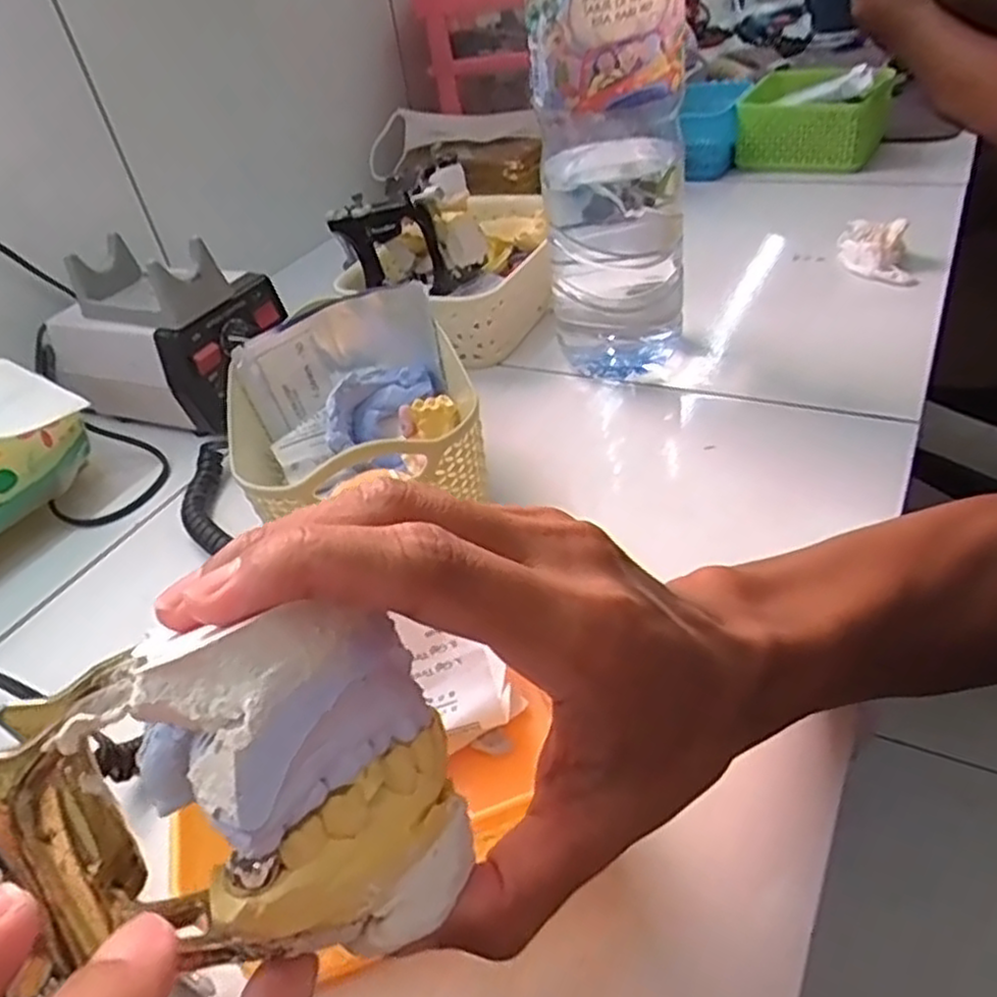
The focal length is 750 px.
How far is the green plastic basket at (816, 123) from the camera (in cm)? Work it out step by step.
Edges: (737, 120), (888, 120)
Real span ≈ 15.6 cm
Apparent span = 888 − 737 = 151 px
Depth = focal length × real span / apparent span = 750 × 15.6 / 151 = 77.5 cm
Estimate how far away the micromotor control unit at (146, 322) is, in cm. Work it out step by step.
Edges: (39, 332), (226, 430)
Real span ≈ 14.7 cm
Apparent span = √((226 − 39)² + (430 − 332)²) = 211 px
Depth = focal length × real span / apparent span = 750 × 14.7 / 211 = 52.3 cm
